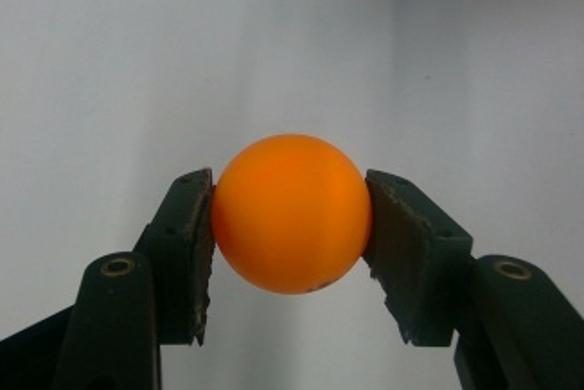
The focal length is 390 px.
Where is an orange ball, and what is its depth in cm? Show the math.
Location: (290, 214)
Opposite edges: (212, 214), (371, 214)
Size in pixels = 371 - 212 = 159 px
Physical size ≈ 3.3 cm
Distance = focal length * physical size / size in pixels = 390 * 3.3 / 159 = 8.1 cm
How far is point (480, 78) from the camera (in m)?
0.223
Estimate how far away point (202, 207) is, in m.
0.080
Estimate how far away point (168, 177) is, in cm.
24.7
